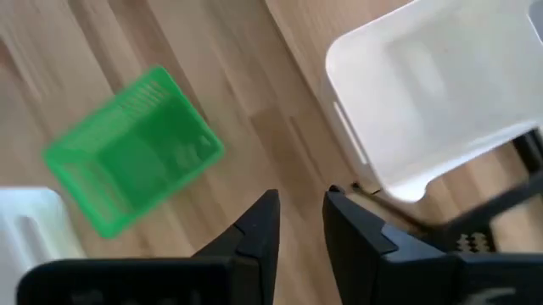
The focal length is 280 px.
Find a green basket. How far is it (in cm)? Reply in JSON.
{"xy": [142, 146], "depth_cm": 33.1}
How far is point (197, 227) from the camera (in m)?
0.331
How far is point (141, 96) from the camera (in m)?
0.292
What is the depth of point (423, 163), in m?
0.292
